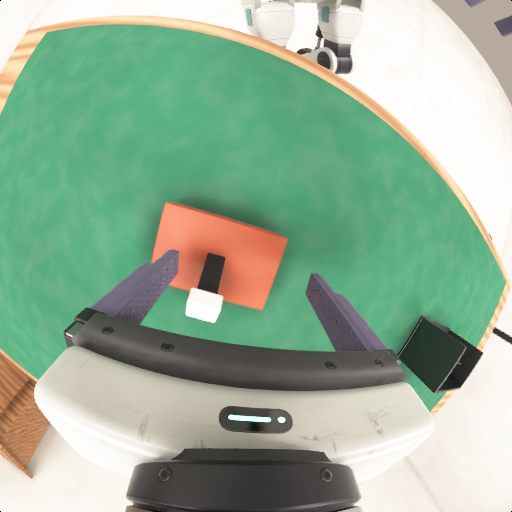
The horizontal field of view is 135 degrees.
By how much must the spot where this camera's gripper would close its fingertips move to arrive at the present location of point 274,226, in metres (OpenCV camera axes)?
(0.035, -0.055, 0.070)

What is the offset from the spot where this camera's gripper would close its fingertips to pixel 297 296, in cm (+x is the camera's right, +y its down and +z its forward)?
(7.1, 4.2, 9.8)

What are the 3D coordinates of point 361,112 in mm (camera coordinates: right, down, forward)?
(160, -217, 252)

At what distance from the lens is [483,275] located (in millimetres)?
384

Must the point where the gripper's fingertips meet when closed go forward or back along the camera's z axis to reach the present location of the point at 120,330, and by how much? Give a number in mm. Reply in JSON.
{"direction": "back", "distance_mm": 142}

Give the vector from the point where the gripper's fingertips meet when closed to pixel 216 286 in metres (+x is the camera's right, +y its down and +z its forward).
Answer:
(-0.026, 0.012, -0.007)

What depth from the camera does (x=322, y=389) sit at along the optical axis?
2.37 inches

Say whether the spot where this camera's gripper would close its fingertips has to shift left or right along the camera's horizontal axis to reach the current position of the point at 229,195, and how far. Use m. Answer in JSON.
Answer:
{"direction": "left", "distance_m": 0.022}

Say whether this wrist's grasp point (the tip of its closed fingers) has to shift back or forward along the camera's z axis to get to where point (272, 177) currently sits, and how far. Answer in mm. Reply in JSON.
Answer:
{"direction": "forward", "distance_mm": 55}

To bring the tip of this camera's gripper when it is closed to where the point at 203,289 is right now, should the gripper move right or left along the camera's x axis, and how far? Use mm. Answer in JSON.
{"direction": "left", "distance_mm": 37}

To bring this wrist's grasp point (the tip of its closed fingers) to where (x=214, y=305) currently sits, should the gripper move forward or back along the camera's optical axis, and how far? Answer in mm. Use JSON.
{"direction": "back", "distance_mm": 26}

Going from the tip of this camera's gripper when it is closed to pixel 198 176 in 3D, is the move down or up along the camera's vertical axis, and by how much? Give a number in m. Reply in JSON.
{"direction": "up", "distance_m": 0.115}

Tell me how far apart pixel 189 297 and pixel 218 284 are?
3.4 cm

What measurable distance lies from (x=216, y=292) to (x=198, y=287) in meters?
0.017

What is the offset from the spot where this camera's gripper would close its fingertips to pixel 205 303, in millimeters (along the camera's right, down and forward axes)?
(-32, 24, -28)

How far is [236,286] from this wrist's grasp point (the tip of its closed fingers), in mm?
41

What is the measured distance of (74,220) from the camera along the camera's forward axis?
237 millimetres

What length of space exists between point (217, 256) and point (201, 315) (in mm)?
64

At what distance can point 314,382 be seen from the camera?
0.061 metres

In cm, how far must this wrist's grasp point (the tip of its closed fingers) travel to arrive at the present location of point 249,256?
3.3
